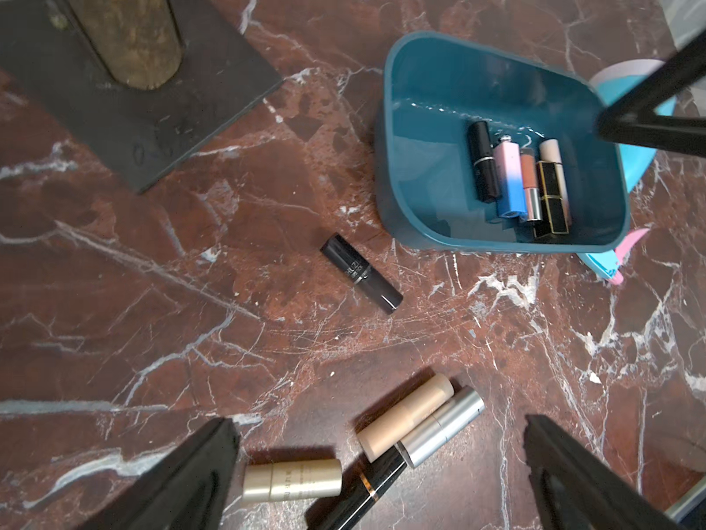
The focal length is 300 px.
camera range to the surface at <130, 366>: 21 centimeters
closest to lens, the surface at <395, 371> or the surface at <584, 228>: the surface at <395, 371>
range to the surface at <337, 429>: 23 centimeters
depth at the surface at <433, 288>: 27 centimeters
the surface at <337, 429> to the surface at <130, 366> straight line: 15 centimeters
